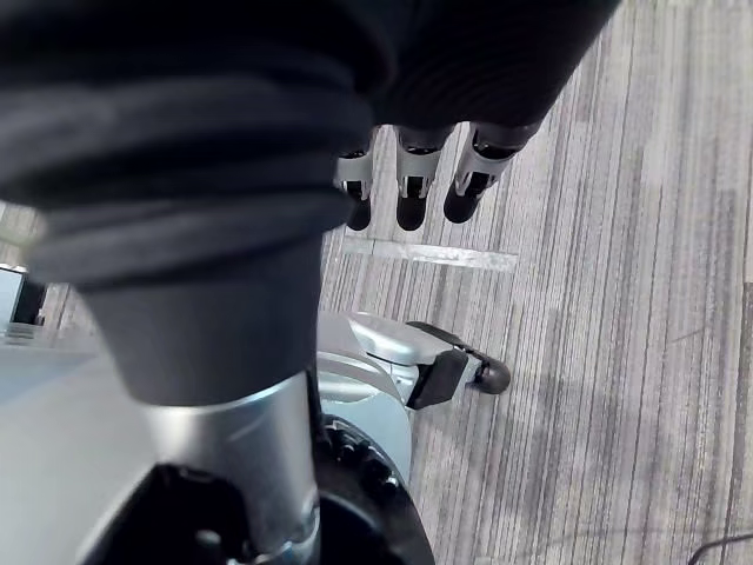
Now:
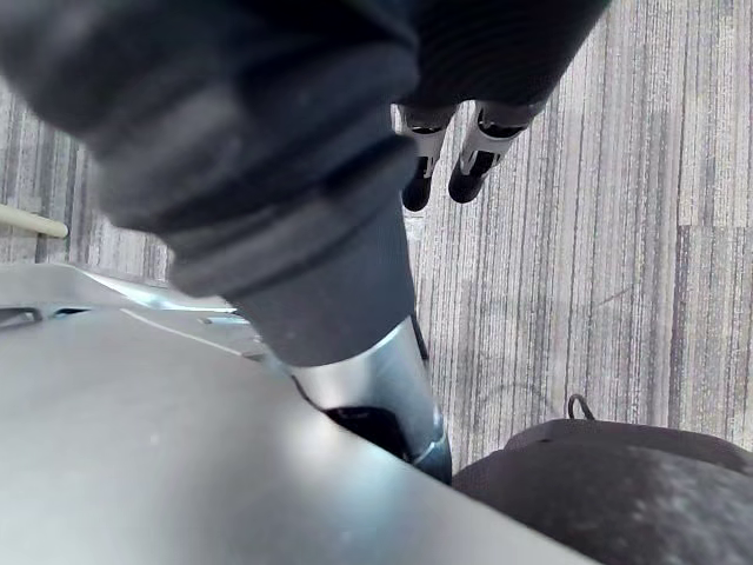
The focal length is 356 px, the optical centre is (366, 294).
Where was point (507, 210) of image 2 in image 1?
[593, 255]
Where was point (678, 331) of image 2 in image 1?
[743, 371]
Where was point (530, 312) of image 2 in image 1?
[609, 342]
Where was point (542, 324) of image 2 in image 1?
[621, 353]
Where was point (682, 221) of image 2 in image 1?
[748, 279]
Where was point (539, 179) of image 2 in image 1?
[622, 233]
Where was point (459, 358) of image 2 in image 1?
[542, 375]
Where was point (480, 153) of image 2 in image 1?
moved
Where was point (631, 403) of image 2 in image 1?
[699, 431]
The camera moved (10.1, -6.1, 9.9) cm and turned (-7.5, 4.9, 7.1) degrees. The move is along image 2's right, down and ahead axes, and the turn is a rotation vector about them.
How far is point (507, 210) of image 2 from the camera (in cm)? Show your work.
Same point in image 1: (593, 255)
Lens distortion: small
With the camera's turn undone = (593, 255) rotated by (7.5, -4.9, -7.1) degrees = (549, 184)
Shift in x = 549 - 507 = 42 px
Pixels from centre = 549 - 366 = 183 px
Depth = (focal length * move right - pixels from centre * move ahead) / shift = (356 * 10.1 - 183 * 9.9) / 42 = (3595.6 - 1811.7) / 42 = 1783.9 / 42 = 42.5 cm
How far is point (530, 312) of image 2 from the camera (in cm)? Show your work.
Same point in image 1: (609, 342)
Lens distortion: small
With the camera's turn undone = (609, 342) rotated by (7.5, -4.9, -7.1) degrees = (567, 267)
Shift in y = 267 - 312 = -45 px
Pixels from centre = 267 - 294 = -27 px
Depth = (focal length * move down - pixels from centre * move ahead) / shift = (356 * (-6.1) - (-27) * 9.9) / (-45) = (-2171.6 - (-267.3)) / (-45) = -1904.3 / (-45) = 42.3 cm
